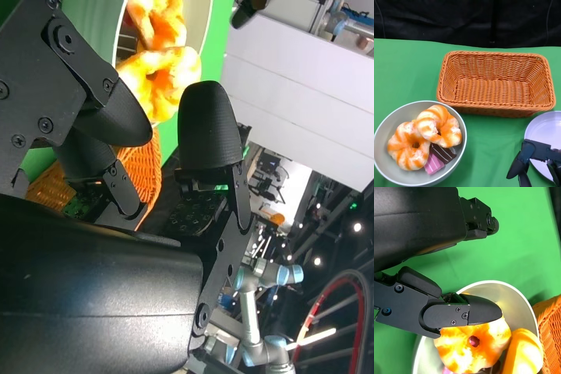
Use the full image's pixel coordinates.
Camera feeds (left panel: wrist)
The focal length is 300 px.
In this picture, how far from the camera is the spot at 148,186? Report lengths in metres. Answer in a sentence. In camera coordinates, the spot at 148,186 has a depth of 0.535 metres.
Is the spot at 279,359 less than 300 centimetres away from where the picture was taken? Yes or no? yes
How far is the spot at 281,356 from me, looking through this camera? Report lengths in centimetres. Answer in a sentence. The estimated depth of the spot at 281,356 from the camera is 145.8 centimetres.
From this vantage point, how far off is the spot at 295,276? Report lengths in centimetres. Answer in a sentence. From the viewpoint of this photo, the spot at 295,276 is 124.2 centimetres away.
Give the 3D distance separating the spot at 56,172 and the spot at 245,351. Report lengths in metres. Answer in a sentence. The estimated distance from the spot at 245,351 to the spot at 56,172 is 1.437 metres.
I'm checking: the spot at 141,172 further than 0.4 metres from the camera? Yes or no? yes
